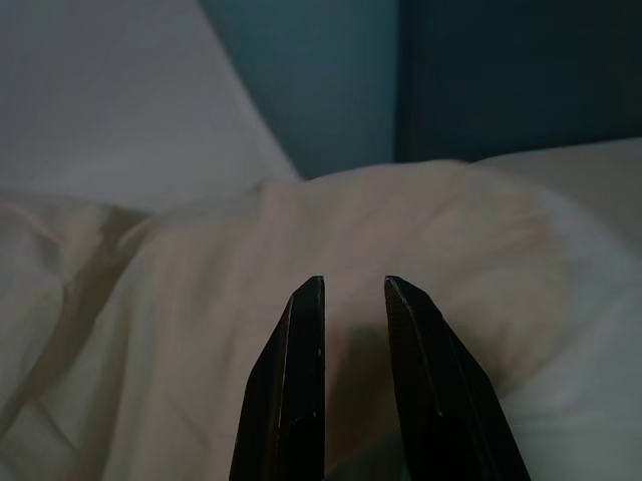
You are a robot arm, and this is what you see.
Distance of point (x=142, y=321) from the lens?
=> around 15.7 cm
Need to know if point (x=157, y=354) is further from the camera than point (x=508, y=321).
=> yes
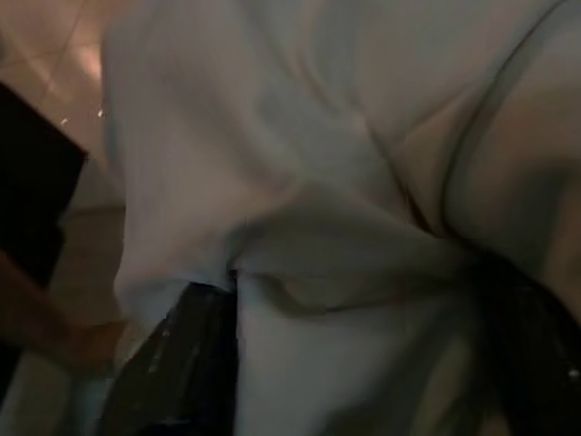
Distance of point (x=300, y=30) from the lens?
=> around 9.8 cm
